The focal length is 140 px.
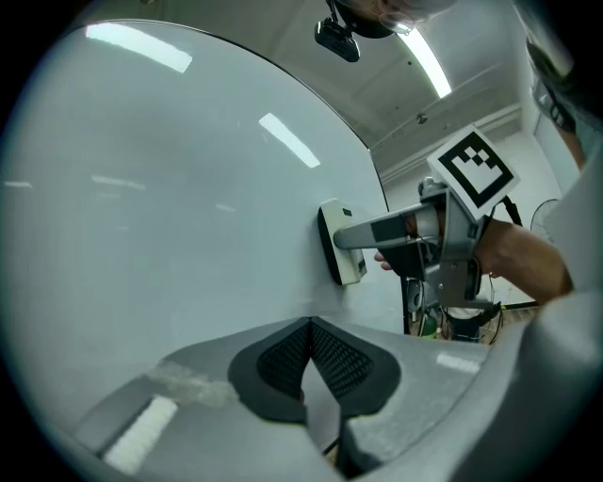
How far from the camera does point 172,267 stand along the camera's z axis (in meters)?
0.098

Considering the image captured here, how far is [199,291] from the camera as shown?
0.109 m

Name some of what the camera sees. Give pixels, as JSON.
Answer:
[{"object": "eraser", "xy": [346, 266]}]
